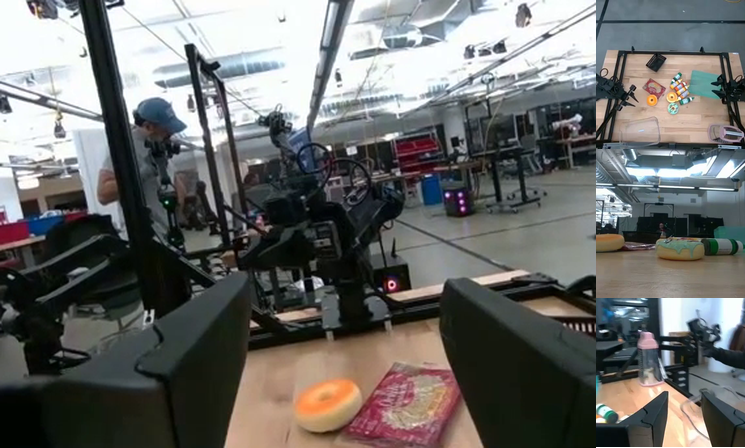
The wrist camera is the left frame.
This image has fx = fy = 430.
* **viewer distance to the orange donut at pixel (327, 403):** 50 cm
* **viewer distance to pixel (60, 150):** 529 cm
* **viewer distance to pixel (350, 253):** 73 cm
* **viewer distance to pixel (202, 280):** 79 cm
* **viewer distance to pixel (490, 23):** 516 cm
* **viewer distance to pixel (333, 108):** 559 cm
